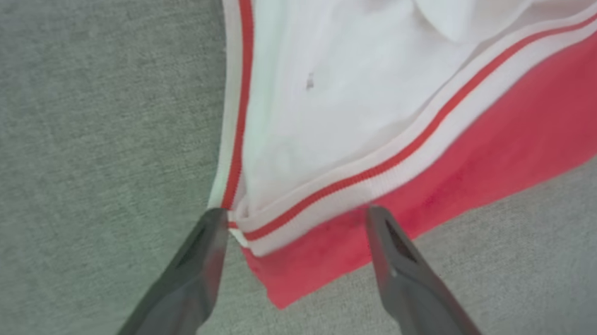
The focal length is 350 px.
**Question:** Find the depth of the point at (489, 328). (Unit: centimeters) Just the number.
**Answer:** 17.9

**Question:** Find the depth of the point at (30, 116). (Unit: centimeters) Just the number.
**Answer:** 11.5

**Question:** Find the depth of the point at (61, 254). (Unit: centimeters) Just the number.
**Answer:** 12.8

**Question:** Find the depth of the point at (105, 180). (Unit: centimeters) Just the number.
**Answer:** 12.3

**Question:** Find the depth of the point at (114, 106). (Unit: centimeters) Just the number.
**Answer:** 11.8

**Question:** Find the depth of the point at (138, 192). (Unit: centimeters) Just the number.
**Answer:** 12.6

